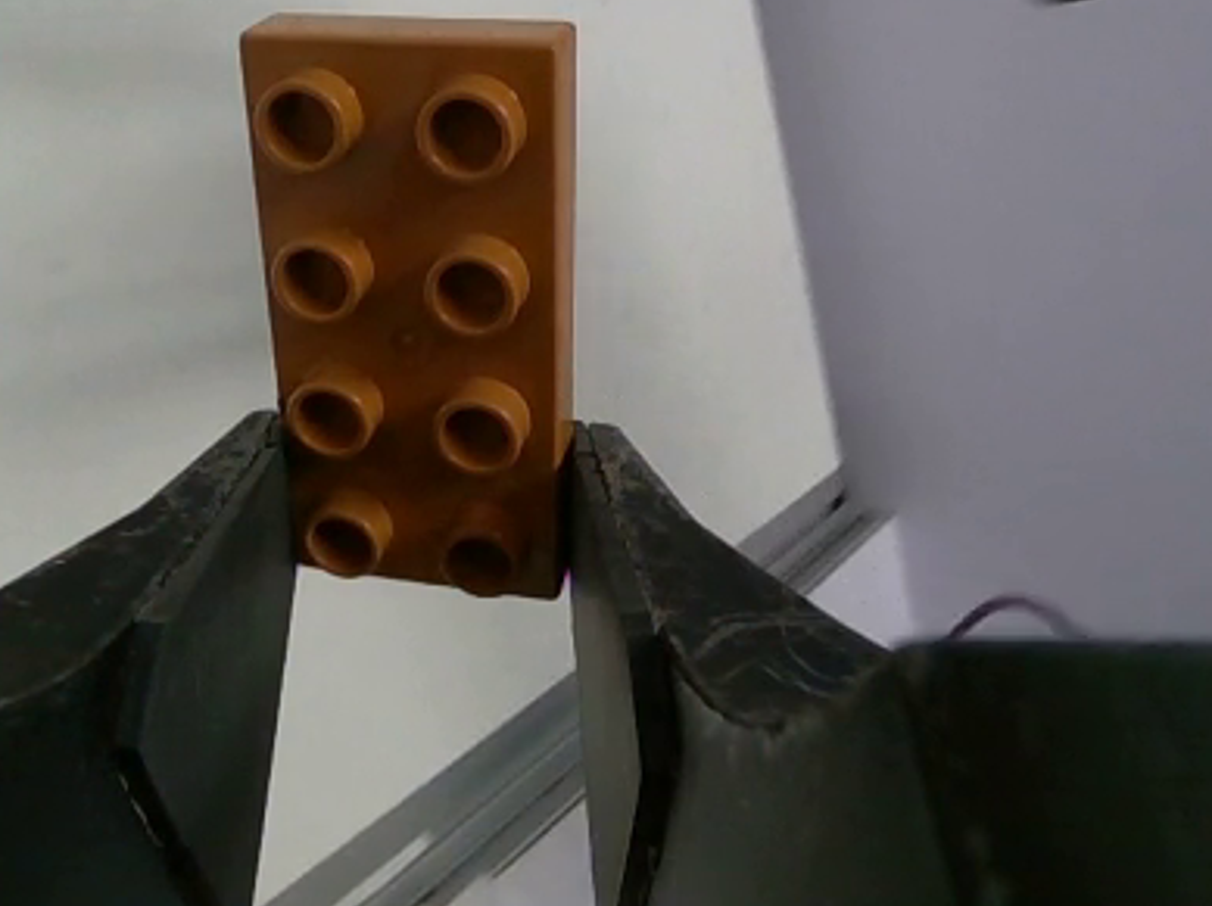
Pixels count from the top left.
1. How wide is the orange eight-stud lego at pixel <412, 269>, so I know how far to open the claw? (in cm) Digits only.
3.1
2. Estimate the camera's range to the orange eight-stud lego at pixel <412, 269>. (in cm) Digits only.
12.5
